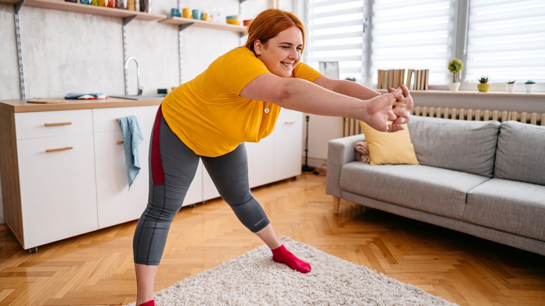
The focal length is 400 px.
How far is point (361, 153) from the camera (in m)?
2.826
